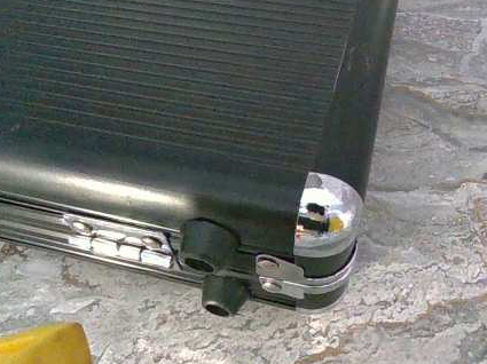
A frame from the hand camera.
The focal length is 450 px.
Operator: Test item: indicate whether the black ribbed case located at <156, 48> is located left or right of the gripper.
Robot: Left
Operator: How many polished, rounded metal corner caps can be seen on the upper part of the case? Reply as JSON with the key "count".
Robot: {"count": 1}
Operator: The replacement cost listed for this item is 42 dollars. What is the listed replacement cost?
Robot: 42 dollars
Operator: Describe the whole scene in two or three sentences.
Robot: A black case with a ribbed panel and shiny metal trim rests on a mottled grey, stone-like surface. Its corner is capped with polished metal, and a hinge and dark rubbery feet show along the near edge. Part of a yellow object pokes in at the bottom left.
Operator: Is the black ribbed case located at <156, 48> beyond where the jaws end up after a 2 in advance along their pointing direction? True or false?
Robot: True
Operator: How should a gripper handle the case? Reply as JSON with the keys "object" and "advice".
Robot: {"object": "case", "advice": "Grip it firmly by its solid body, keep clear of the hinge, and avoid scratching the shiny metal parts."}
